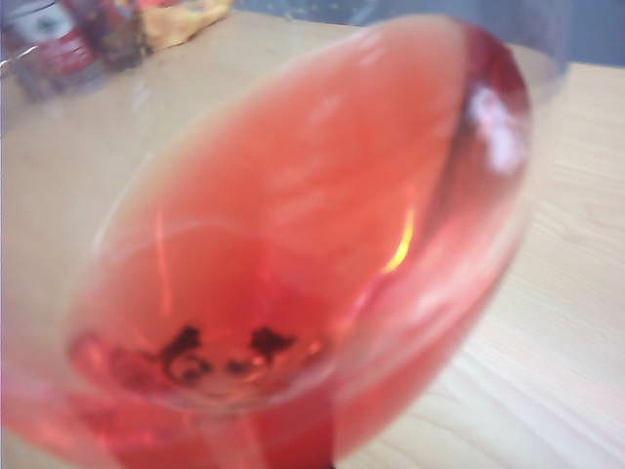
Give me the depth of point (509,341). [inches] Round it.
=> Point (509,341) sits about 10 inches away.
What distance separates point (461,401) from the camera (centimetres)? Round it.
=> It's 23 centimetres away.
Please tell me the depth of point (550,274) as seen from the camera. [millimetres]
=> I'd say 275 millimetres.
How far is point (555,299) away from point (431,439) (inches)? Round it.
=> ~4 inches
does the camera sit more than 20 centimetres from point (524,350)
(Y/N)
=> Y.
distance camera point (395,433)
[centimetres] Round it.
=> It's roughly 23 centimetres from the lens.
